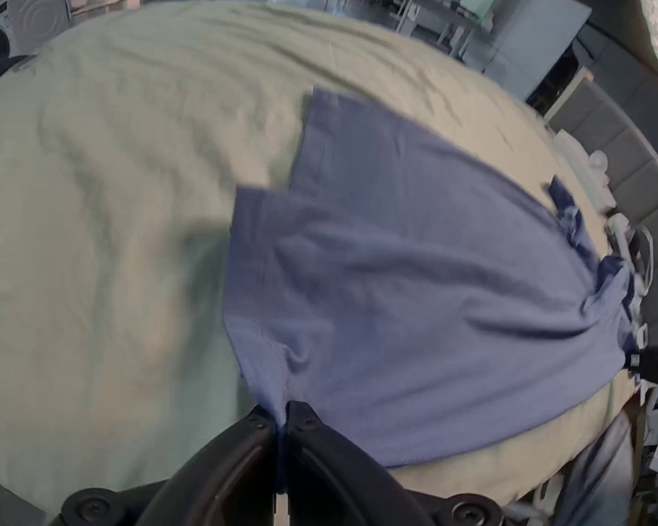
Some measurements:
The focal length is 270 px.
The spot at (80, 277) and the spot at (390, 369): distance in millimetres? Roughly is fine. 216
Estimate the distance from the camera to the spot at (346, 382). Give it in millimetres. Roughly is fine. 158
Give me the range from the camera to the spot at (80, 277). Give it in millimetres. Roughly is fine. 119
